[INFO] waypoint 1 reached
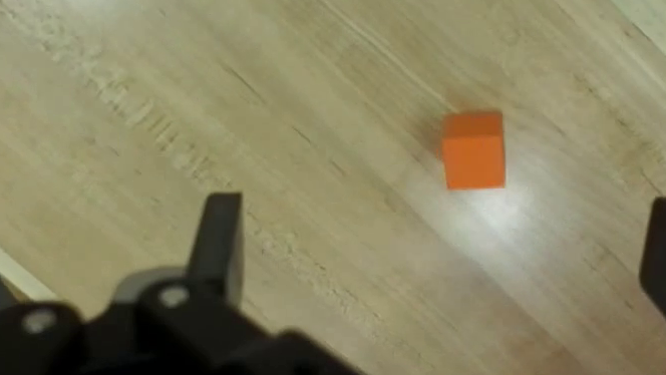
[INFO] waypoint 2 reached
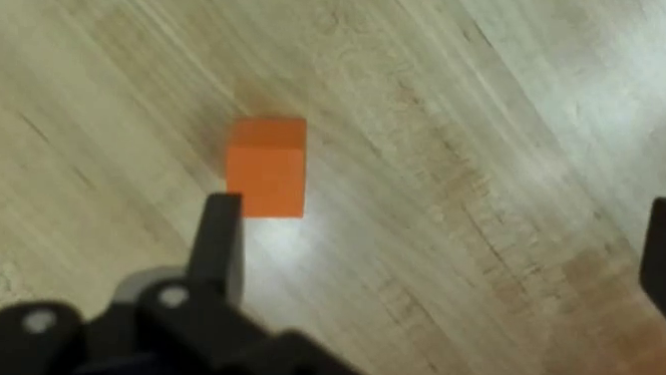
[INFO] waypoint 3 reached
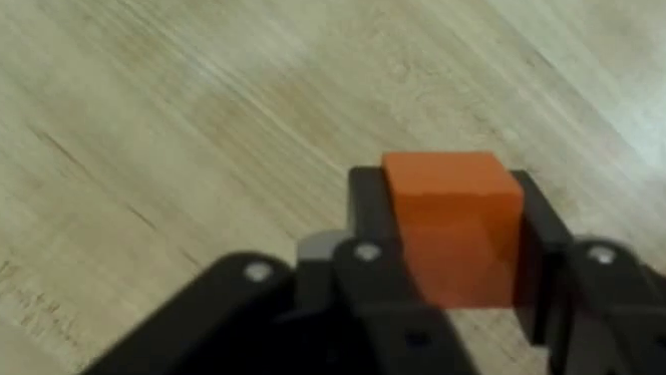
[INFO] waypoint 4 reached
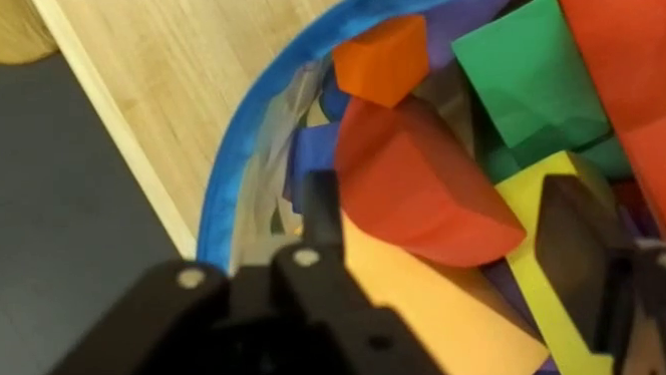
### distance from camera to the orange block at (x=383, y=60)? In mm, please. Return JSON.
{"answer_mm": 229}

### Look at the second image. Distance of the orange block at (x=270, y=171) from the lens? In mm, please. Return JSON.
{"answer_mm": 237}

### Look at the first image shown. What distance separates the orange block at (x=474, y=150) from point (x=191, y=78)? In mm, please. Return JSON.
{"answer_mm": 144}

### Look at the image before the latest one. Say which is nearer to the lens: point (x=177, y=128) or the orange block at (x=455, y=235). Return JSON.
{"answer": "orange block at (x=455, y=235)"}

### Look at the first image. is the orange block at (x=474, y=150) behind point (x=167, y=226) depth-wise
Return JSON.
{"answer": false}

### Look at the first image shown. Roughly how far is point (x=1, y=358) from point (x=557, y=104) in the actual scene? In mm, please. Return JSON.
{"answer_mm": 281}

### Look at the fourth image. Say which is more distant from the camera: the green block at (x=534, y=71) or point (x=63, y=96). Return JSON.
{"answer": "point (x=63, y=96)"}

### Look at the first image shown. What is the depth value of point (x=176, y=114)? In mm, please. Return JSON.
{"answer_mm": 375}

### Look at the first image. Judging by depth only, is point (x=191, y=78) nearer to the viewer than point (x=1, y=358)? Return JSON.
{"answer": false}

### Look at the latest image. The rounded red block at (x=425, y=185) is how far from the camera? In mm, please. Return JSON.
{"answer_mm": 244}

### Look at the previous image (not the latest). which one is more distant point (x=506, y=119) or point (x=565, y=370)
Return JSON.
{"answer": "point (x=506, y=119)"}

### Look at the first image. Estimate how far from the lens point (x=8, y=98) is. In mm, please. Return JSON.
{"answer_mm": 391}

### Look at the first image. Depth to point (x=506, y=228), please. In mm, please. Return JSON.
{"answer_mm": 367}

